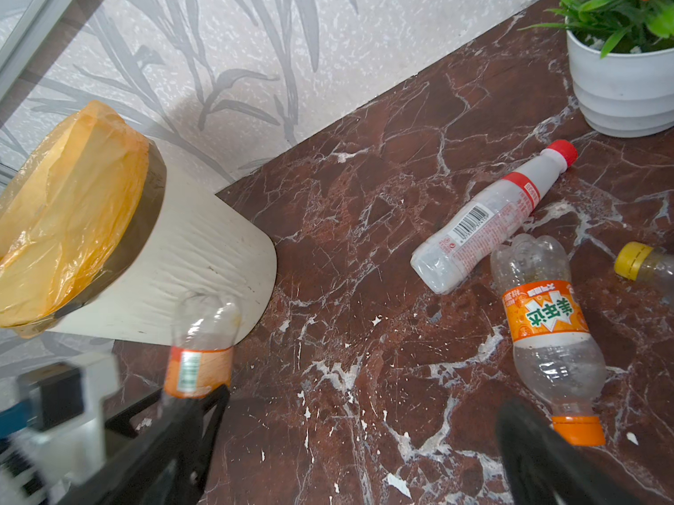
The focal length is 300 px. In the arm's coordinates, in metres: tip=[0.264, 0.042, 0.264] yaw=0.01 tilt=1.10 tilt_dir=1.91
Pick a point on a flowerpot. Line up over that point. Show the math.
Flowerpot: pixel (638, 93)
Going straight down, the gripper lands at: (489, 427)
Gap right in the image ≈ 0.185 m
Gap up in the image ≈ 0.231 m
Image right, in the arm's axes = (cos(yaw), sin(yaw)) = (cos(0.01), sin(0.01)) = (1.000, 0.010)
Image up, in the arm's axes = (-sin(yaw), cos(yaw)) = (-0.010, 1.000)
Move = gap right × image right + gap up × image up = 0.185 × (1.000, 0.010) + 0.231 × (-0.010, 1.000) = (0.183, 0.233) m
Target = tip + move = (0.264, 0.042) + (0.183, 0.233) = (0.447, 0.275) m
Distance to move = √(0.183² + 0.233²) = 0.296 m
Lined up already (within 0.02 m)? 0.296 ≥ 0.02, so no
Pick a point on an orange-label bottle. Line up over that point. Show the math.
Orange-label bottle: pixel (543, 309)
Going straight down, the gripper lands at: (489, 427)
Gap right in the image ≈ 0.069 m
Gap up in the image ≈ 0.077 m
Image right, in the arm's axes = (cos(yaw), sin(yaw)) = (cos(0.01), sin(0.01)) = (1.000, 0.010)
Image up, in the arm's axes = (-sin(yaw), cos(yaw)) = (-0.010, 1.000)
Move = gap right × image right + gap up × image up = 0.069 × (1.000, 0.010) + 0.077 × (-0.010, 1.000) = (0.068, 0.078) m
Target = tip + move = (0.264, 0.042) + (0.068, 0.078) = (0.332, 0.120) m
Distance to move = √(0.068² + 0.078²) = 0.103 m
Lined up already (within 0.02 m)? 0.103 ≥ 0.02, so no
